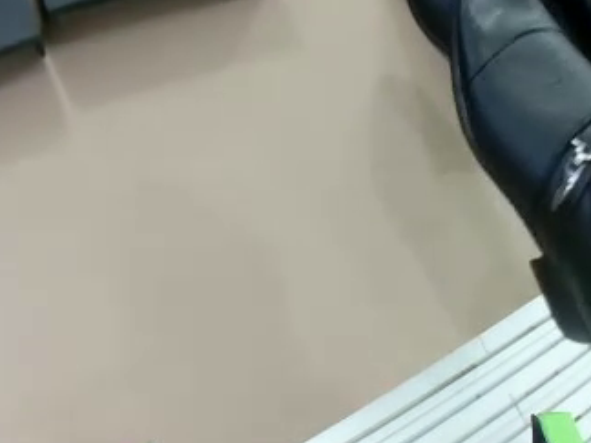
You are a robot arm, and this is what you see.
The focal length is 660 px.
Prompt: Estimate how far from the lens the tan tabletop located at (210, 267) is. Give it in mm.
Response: 519 mm

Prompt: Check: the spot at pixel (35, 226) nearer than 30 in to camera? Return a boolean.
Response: True

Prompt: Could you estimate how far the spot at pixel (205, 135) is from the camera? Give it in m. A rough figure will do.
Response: 0.55 m

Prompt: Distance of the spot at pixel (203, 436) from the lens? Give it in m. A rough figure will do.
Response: 0.48 m

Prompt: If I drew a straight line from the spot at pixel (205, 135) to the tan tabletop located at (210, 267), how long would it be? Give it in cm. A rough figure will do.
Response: 11 cm

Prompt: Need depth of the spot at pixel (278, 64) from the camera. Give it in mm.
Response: 590 mm

